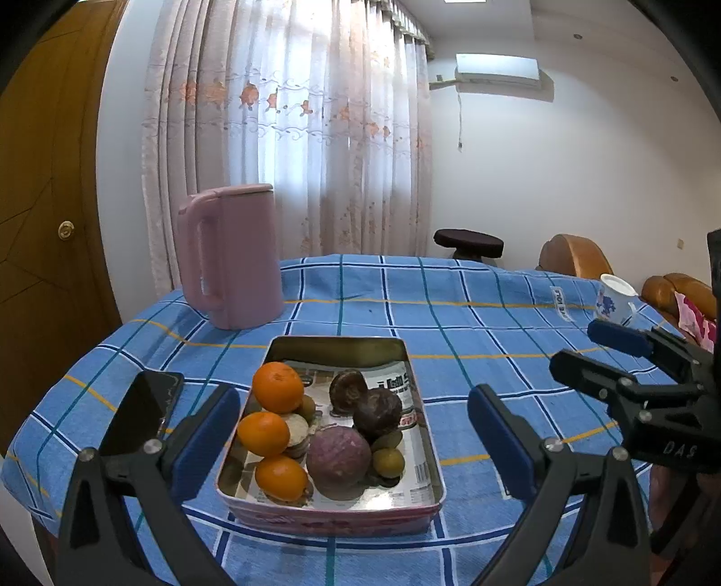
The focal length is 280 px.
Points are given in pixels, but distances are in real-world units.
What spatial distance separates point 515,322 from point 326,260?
0.378m

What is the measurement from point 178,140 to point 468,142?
2449 mm

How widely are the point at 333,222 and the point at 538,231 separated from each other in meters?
1.938

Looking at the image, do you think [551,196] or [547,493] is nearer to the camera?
[547,493]

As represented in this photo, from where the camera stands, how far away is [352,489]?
18.2cm

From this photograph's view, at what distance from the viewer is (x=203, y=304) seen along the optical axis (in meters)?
0.341

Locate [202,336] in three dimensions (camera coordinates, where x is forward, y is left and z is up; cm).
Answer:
(37.2, 22.7, -4.3)

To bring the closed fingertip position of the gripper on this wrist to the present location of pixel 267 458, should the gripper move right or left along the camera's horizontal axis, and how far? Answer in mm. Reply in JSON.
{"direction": "left", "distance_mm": 62}

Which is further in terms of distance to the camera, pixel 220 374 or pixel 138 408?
pixel 220 374

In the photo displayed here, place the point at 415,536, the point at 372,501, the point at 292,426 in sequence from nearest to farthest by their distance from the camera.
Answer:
the point at 415,536 < the point at 372,501 < the point at 292,426

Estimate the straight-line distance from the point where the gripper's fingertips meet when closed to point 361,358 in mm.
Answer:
187

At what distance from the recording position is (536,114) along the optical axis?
1610 millimetres

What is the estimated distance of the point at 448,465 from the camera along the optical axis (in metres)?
0.200

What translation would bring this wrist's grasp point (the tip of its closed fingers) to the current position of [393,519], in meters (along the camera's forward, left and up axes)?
(0.002, -0.026, -0.097)

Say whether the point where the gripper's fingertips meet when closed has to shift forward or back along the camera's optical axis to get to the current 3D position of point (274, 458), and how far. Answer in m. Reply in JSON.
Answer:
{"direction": "forward", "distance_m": 0.042}

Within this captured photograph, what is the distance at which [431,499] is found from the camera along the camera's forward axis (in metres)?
0.166

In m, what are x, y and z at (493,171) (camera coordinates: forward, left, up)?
(2.100, -1.321, 1.282)

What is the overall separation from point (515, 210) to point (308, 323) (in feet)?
8.251

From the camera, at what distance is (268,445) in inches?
6.66

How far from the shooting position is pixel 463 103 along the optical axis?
1.944 meters

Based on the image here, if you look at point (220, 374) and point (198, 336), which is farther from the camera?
point (198, 336)

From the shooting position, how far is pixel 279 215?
122.4 cm

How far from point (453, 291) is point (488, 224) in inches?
89.35

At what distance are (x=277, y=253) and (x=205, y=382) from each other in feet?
0.762

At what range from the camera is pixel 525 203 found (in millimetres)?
2047

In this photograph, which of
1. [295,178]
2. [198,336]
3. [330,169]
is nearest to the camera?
[198,336]

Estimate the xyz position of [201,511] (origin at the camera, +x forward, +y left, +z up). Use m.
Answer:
(0.144, 0.116, -0.156)
